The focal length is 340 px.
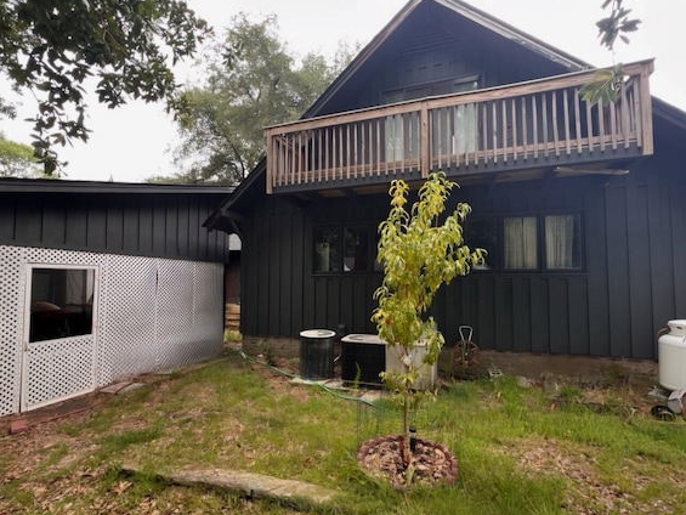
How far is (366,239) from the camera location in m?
6.93

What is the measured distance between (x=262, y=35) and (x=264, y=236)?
49.4ft

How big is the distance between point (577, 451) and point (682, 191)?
4349mm

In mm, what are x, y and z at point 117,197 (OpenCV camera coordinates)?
(-4180, -1106, 6609)

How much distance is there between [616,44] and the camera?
1960mm

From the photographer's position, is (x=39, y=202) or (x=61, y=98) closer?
(x=61, y=98)

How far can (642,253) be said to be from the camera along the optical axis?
5.10 m

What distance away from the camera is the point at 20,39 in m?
4.03

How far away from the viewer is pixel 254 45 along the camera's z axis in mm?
18039

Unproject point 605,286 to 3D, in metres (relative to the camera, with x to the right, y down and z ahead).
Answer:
(4.15, 0.46, 5.26)

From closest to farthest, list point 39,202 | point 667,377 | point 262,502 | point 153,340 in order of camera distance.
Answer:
point 262,502 < point 667,377 < point 39,202 < point 153,340

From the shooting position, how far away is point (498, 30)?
6.06m

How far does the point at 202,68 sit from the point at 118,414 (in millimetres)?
19031

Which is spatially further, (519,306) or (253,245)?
(253,245)

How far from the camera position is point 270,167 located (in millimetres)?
6515

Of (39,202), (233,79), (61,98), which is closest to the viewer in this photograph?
(61,98)

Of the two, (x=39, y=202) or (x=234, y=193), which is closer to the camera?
(x=39, y=202)

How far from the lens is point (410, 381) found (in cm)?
273

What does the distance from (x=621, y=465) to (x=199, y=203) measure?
341 inches

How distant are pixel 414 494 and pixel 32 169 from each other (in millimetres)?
35573

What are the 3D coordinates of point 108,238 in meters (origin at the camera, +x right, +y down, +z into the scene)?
(-4.18, -0.33, 6.36)

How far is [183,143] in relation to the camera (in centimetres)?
1956

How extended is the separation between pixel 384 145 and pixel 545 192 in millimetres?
2883
